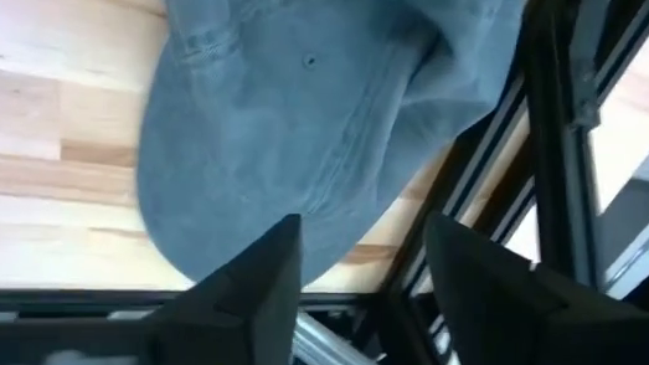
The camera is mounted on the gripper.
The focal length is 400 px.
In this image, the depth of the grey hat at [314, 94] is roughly 19 centimetres.
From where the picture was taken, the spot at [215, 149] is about 20 centimetres away.
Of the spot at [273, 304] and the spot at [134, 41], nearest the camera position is the spot at [273, 304].
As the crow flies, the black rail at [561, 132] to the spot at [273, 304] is 22 centimetres.
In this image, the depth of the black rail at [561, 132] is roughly 23 centimetres.
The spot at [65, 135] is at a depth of 22 centimetres.
